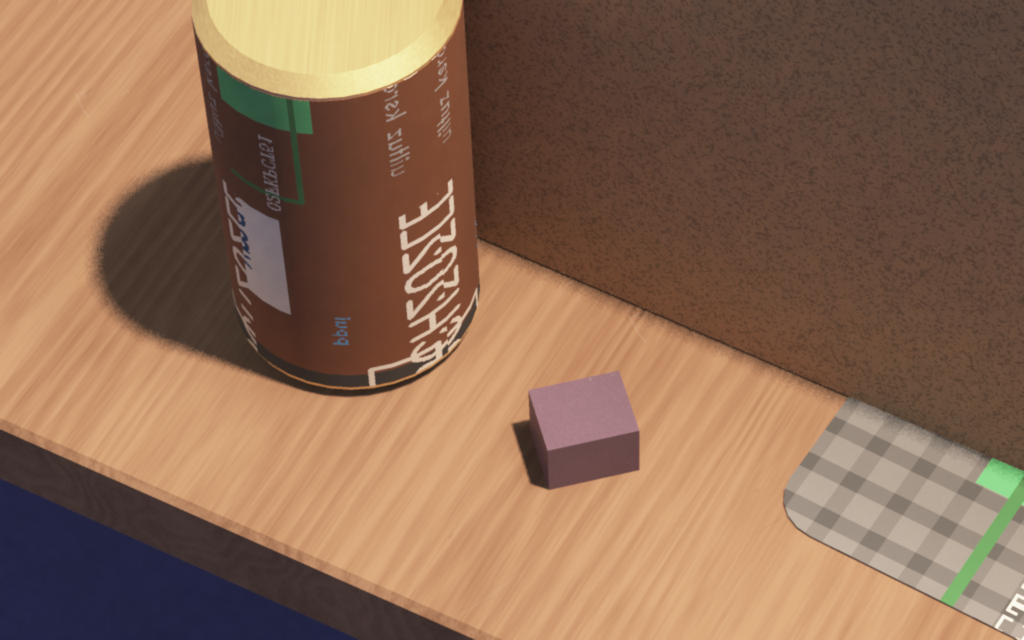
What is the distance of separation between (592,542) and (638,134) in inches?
4.12

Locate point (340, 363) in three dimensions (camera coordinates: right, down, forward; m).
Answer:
(-0.045, 0.011, 0.888)

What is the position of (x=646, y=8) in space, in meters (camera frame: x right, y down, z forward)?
(0.032, -0.075, 0.824)

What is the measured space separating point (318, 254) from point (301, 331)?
34 millimetres

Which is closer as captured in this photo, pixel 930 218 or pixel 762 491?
pixel 930 218

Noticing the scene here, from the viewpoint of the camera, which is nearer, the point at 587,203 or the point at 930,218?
the point at 930,218

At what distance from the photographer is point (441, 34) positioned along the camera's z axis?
0.817 meters

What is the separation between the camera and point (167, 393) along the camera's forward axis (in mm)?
903

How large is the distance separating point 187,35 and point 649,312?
0.168 metres

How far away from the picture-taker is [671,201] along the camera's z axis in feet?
2.868

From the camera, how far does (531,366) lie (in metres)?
0.905

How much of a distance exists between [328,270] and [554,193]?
2.89 inches

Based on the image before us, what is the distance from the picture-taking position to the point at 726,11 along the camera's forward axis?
0.809 metres

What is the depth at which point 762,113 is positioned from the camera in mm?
829

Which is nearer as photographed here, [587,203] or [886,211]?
[886,211]

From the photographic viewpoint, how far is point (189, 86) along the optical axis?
97.1 centimetres

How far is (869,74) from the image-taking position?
798 millimetres
